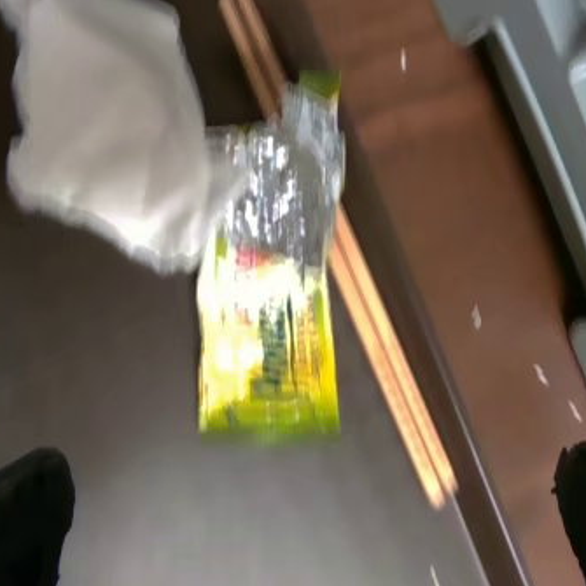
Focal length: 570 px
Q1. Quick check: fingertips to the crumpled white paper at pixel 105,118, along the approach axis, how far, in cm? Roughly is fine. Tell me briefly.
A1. 14 cm or so.

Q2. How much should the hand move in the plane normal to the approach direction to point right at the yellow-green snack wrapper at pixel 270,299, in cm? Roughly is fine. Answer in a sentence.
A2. Move 2 cm left and 4 cm down.

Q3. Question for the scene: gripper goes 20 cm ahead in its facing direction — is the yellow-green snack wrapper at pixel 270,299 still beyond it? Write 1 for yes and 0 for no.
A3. 0

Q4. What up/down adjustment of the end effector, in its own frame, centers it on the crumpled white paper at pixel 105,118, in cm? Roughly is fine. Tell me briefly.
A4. Looks like 3 cm up.

